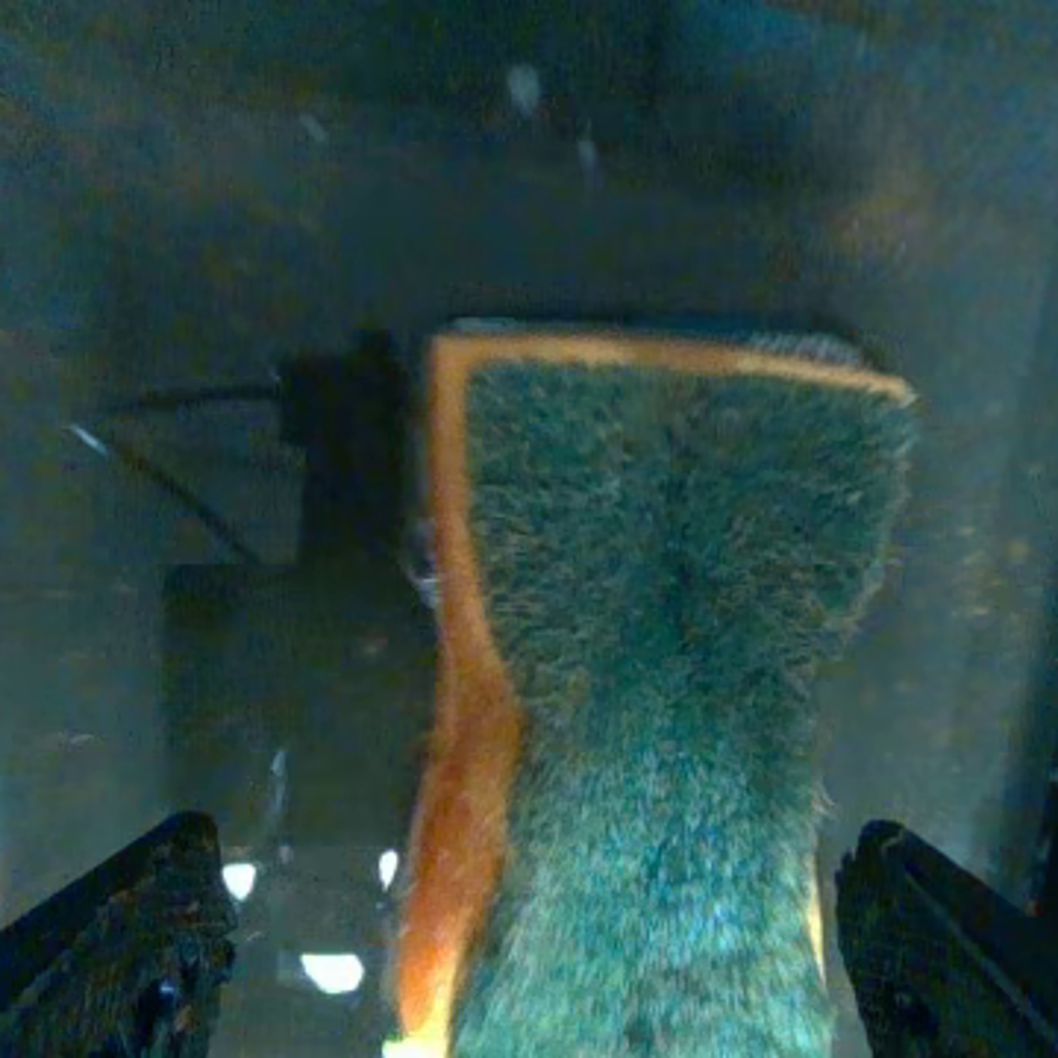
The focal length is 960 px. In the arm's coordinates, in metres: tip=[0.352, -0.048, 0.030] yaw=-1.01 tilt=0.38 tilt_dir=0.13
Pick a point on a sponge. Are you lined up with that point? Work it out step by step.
Sponge: pixel (662, 677)
Where the gripper would land: (511, 821)
Error right in the picture ≈ 0.016 m
Error up in the picture ≈ 0.016 m
Picture right, in the arm's axes = (cos(yaw), sin(yaw)) = (cos(-1.01), sin(-1.01)) = (0.532, -0.847)
Picture up, in the arm's axes = (-sin(yaw), cos(yaw)) = (0.847, 0.532)
Move = error right × picture right + error up × picture up = 0.016 × (0.532, -0.847) + 0.016 × (0.847, 0.532) = (0.022, -0.005) m
Goal = tip + move = (0.352, -0.048) + (0.022, -0.005) = (0.374, -0.053) m
Distance to move = √(0.022² + (-0.005)²) = 0.023 m
Lined up (within 0.02 m)? 0.023 ≥ 0.02, so no
